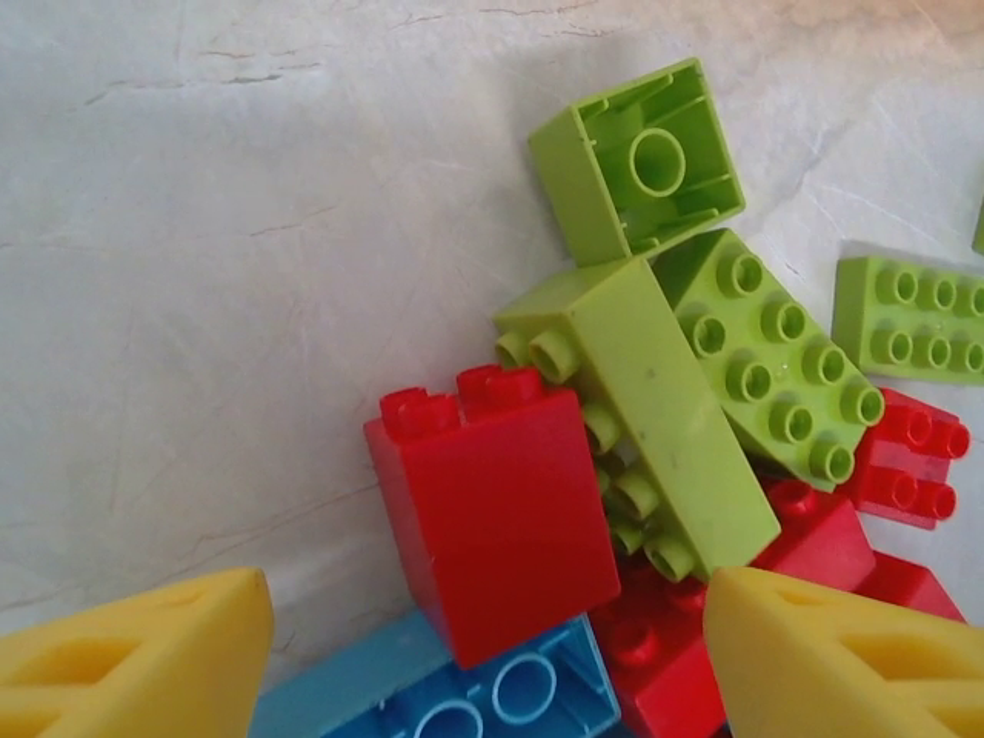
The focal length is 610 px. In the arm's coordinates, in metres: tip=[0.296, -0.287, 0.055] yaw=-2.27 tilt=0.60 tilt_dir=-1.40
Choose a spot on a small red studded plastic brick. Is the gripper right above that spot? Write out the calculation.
Small red studded plastic brick: pixel (492, 515)
Going straight down, the gripper lands at: (476, 589)
Offset right in the image ≈ 0.002 m
Offset up in the image ≈ 0.011 m
Image right, in the arm's axes = (cos(yaw), sin(yaw)) = (cos(-2.27), sin(-2.27)) = (-0.644, -0.765)
Image up, in the arm's axes = (-sin(yaw), cos(yaw)) = (0.765, -0.644)
Move = offset right × image right + offset up × image up = 0.002 × (-0.644, -0.765) + 0.011 × (0.765, -0.644) = (0.007, -0.009) m
New position = tip + move = (0.296, -0.287) + (0.007, -0.009) = (0.303, -0.296) m
Length of the move = √(0.007² + (-0.009)²) = 0.011 m
Lined up (within 0.02 m)? 0.011 < 0.02, so yes
